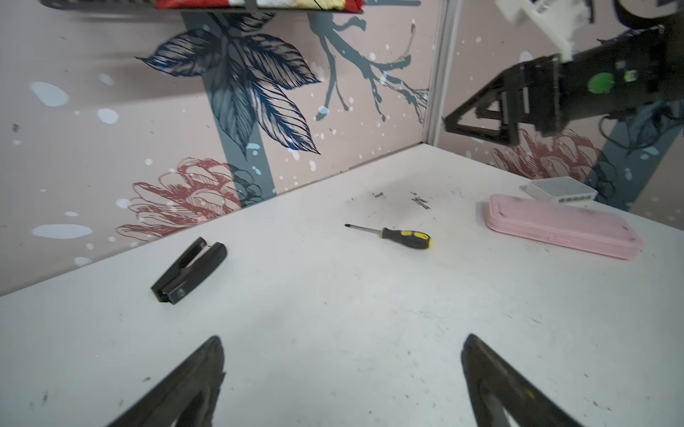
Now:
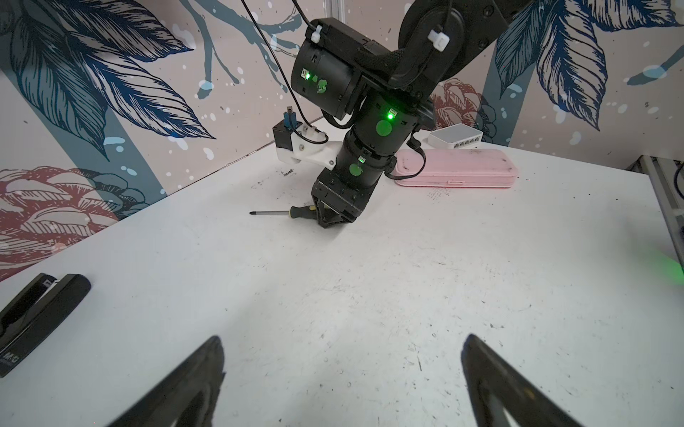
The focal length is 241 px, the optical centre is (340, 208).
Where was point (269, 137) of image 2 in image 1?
[361, 159]
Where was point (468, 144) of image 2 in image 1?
[576, 201]
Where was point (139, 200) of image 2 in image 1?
[257, 195]
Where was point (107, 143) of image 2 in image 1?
[248, 147]
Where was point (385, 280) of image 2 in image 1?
[473, 320]
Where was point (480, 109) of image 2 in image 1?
[596, 165]
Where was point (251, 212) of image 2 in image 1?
[346, 225]
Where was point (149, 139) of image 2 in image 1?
[275, 148]
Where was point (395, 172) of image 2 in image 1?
[489, 215]
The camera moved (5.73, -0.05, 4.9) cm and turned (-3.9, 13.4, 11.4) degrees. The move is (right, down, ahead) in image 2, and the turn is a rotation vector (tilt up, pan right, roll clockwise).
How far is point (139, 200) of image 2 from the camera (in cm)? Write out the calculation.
Same point in image 1: (257, 195)
Lens distortion: small
Corrected for the turn = (257, 195) rotated by (3.9, -13.4, -11.4) degrees = (184, 201)
Parallax in x = 184 − 139 = 45 px
Pixels from centre = 184 − 340 = -156 px
Depth = (focal length × move right − pixels from centre × move ahead) ÷ parallax = (241 × 5.73 − (-156) × 4.9) ÷ 45 = (1380.93 − (-764.4)) ÷ 45 = 2145.33 ÷ 45 = 47.7 cm
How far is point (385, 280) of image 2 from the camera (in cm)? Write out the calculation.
Same point in image 1: (473, 320)
Lens distortion: small, but non-square pixels can throw off triangulation
Estimated depth ≈ 29.3 cm
